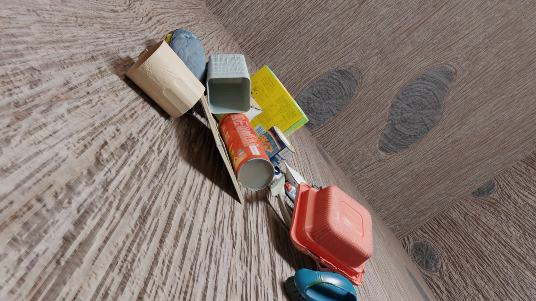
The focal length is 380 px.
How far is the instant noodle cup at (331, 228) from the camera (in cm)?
73.6
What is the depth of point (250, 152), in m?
0.733
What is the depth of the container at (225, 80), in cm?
83.0
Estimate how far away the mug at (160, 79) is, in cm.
66.1
